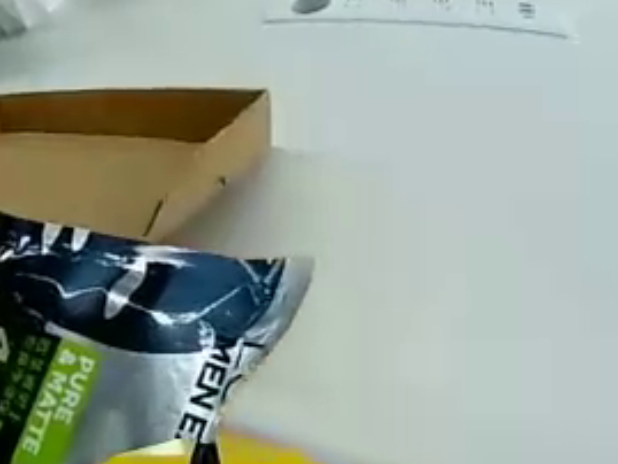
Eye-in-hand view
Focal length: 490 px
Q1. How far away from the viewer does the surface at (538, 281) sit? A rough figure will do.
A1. about 25 cm

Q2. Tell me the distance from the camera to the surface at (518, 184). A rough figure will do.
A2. about 29 cm

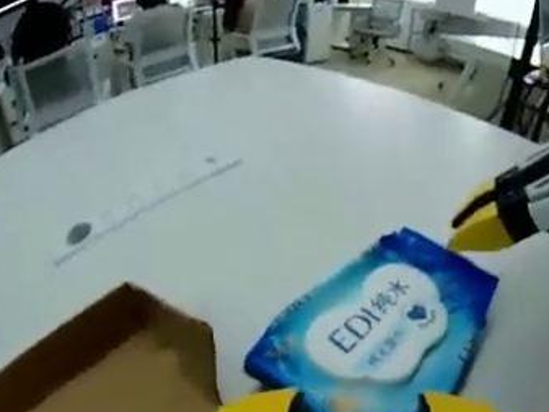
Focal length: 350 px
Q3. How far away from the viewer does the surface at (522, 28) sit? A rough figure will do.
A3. about 280 cm

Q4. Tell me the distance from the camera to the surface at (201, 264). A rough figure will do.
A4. about 33 cm

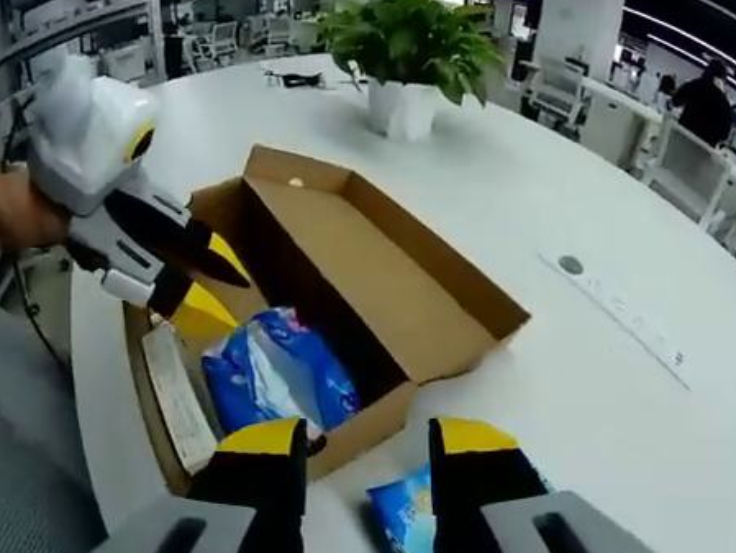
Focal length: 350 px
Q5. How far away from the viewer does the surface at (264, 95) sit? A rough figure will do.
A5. about 92 cm

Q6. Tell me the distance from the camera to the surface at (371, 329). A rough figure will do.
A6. about 23 cm

